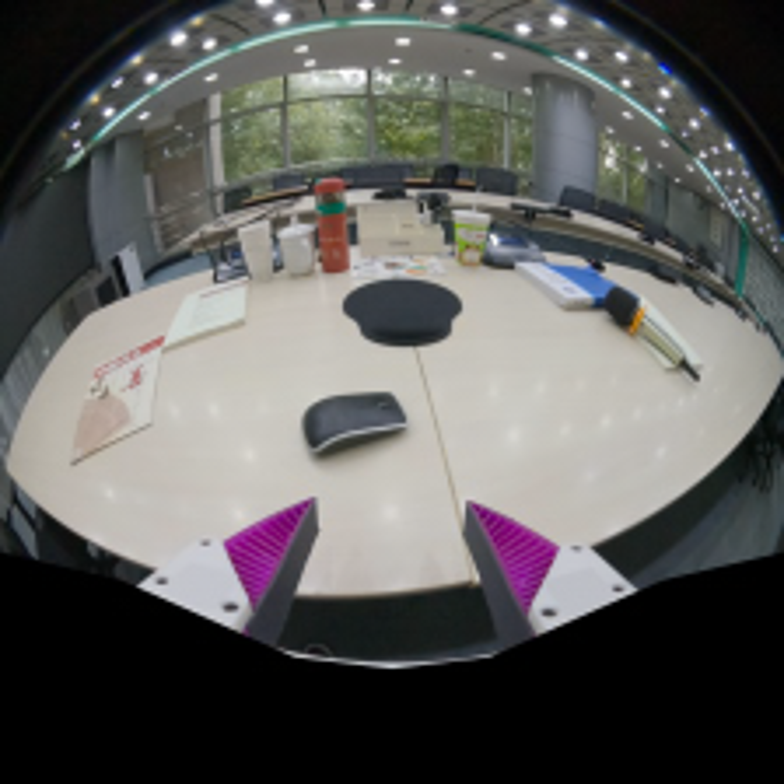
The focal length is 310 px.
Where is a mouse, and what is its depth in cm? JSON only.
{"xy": [330, 425], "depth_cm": 29.6}
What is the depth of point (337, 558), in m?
0.22
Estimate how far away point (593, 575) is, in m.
0.07
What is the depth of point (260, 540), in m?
0.11
